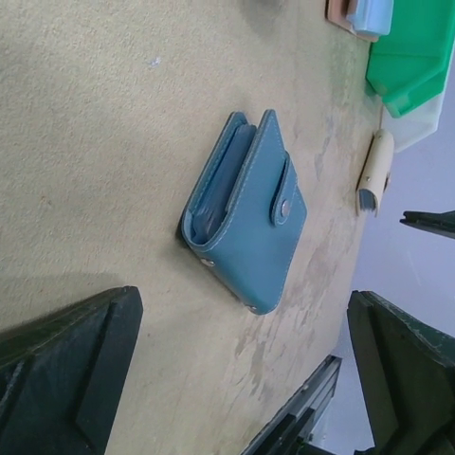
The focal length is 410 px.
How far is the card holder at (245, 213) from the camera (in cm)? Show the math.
Physical size ~ 8.4 cm
Edges: (223, 282), (276, 116)
Apparent size = sqrt((276 - 223)**2 + (282 - 116)**2) = 174 px
Depth = focal length * physical size / apparent size = 410 * 8.4 / 174 = 19.8 cm
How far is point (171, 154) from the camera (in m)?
0.160
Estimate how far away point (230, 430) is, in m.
0.299
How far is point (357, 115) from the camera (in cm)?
45.7
